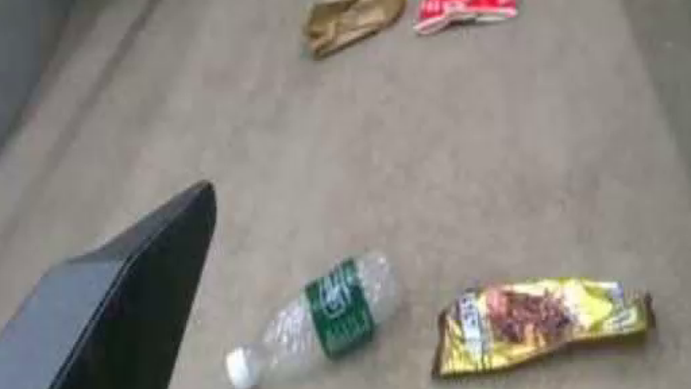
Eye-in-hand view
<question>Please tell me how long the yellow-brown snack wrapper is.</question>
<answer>A ruler laid along the yellow-brown snack wrapper would read about 0.197m.</answer>
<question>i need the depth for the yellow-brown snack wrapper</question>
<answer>Looking through the camera, the yellow-brown snack wrapper is about 0.636m away.</answer>
